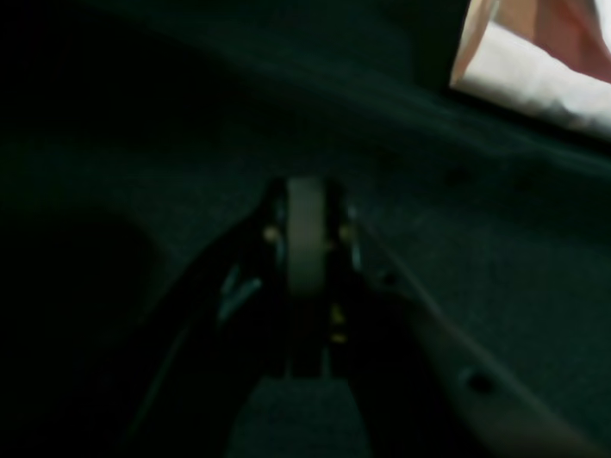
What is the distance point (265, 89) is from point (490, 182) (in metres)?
0.09

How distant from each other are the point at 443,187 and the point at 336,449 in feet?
0.32

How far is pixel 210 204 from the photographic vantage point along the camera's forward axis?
0.532 ft

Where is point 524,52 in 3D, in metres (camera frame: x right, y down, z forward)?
(0.085, -0.069, 0.183)

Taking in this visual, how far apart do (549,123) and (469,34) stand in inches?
1.90

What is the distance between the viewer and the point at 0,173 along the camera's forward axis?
159 mm

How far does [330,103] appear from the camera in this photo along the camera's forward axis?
17.7 cm

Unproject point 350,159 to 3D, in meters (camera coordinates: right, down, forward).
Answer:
(0.016, -0.025, 0.171)

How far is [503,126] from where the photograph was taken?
0.18 metres

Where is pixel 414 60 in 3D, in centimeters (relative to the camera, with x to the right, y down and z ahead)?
(4.3, -6.7, 18.7)

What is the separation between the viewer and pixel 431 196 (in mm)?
170

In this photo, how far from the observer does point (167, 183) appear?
0.535 feet

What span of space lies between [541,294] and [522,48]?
0.313 feet

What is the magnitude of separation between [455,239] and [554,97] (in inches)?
2.71

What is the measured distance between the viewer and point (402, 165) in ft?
0.57

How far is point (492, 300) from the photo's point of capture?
0.536 ft

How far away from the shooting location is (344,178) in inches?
6.64

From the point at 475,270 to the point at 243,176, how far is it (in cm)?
8.8
